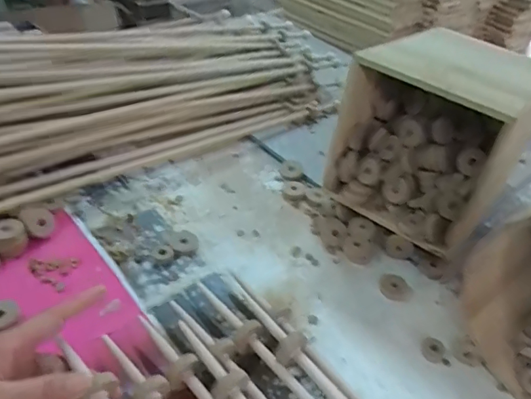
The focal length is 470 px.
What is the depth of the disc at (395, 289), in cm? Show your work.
Opposite edges: (379, 288), (411, 288)
True size ≈ 4.0 cm
Size in the image = 411 - 379 = 32 px
Distance = focal length × true size / size in the image = 470 × 4.0 / 32 = 58.8 cm
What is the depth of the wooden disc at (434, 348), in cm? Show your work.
Opposite edges: (432, 337), (432, 363)
True size ≈ 2.8 cm
Size in the image = 363 - 337 = 26 px
Distance = focal length × true size / size in the image = 470 × 2.8 / 26 = 50.6 cm
